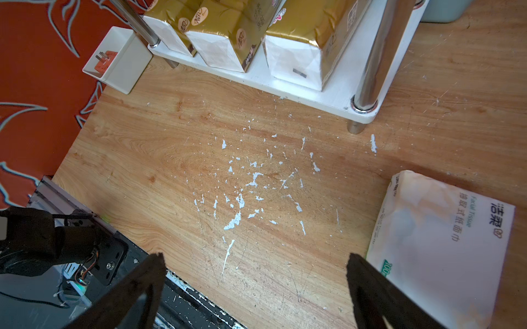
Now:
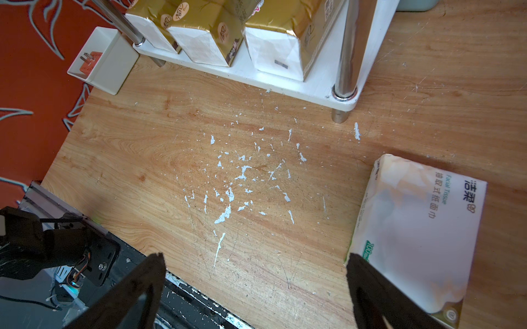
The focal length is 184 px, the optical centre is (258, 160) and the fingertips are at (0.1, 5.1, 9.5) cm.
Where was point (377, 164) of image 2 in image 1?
[395, 179]
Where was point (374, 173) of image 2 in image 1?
[392, 189]
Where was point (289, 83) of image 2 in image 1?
[306, 92]
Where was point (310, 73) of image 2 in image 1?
[328, 83]
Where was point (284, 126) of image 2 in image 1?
[297, 134]
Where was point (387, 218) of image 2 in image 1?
[406, 238]
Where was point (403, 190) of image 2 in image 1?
[424, 210]
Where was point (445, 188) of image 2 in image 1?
[469, 210]
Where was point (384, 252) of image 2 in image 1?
[403, 273]
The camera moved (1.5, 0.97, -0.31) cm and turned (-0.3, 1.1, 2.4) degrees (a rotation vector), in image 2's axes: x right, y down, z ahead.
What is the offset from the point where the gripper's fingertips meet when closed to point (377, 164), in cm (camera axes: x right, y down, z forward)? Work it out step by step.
Same point in image 1: (395, 179)
Lens distortion: small
With the camera's turn undone = (395, 179) rotated by (0.3, -1.1, -2.4) degrees = (390, 172)
Shift in x = 390 - 377 = 13 px
Pixels from centre = 390 - 258 = 132 px
Depth = (focal length · move right - pixels from centre · move ahead) / shift = (184 · 1.5 - 132 · (-0.31)) / 13 = (276 - (-40.92)) / 13 = 316.92 / 13 = 24.4 cm
Right of the camera = (x - centre x) · depth / focal length = (377 - 258) · 24.4 / 184 = 15.8 cm
Down from the camera = (y - centre y) · depth / focal length = (164 - 160) · 24.4 / 184 = 0.5 cm
From the fingertips = (right, down, depth) - fingertips = (15.8, 0.5, 24.4) - (0.1, 5.1, 9.5) = (15.7, -4.6, 14.9) cm
Between the fingers? no
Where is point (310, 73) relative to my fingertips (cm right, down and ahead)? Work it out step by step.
Same point in image 1: (328, 83)
Lens distortion: small
With the camera's turn undone = (328, 83) rotated by (0.3, -1.1, -2.4) degrees = (321, 80)
Shift in x = 321 - 310 = 11 px
Pixels from centre = 321 - 258 = 63 px
Depth = (focal length · move right - pixels from centre · move ahead) / shift = (184 · 1.5 - 63 · (-0.31)) / 11 = (276 - (-19.53)) / 11 = 295.53 / 11 = 26.9 cm
Right of the camera ≈ 7.7 cm
Down from the camera ≈ -11.9 cm
From the fingertips = (right, down, depth) - fingertips = (7.7, -11.9, 26.9) - (0.1, 5.1, 9.5) = (7.6, -17.0, 17.4) cm
Between the fingers? no
